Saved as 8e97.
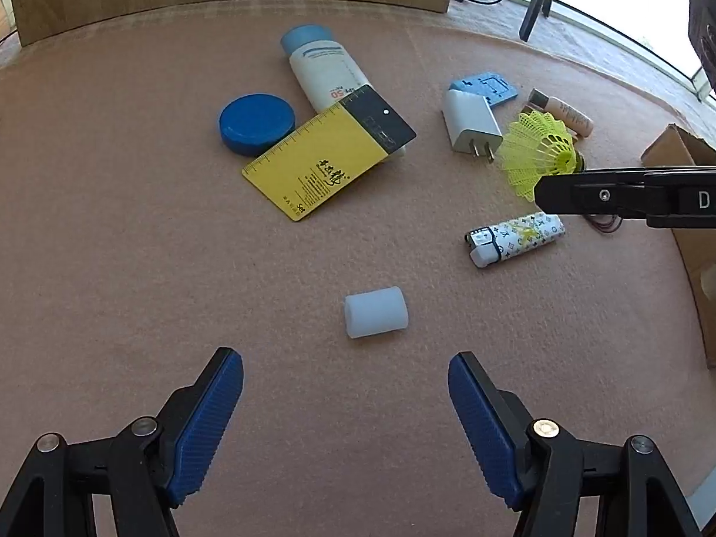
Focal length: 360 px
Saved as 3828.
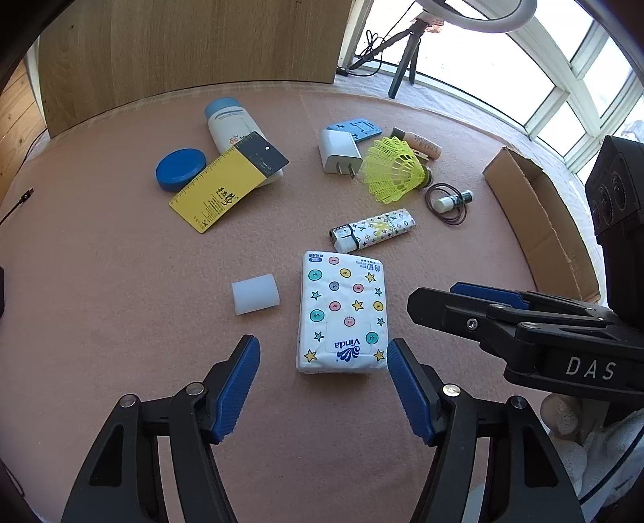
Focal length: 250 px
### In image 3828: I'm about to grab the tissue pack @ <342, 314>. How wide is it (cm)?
approx. 5.3cm

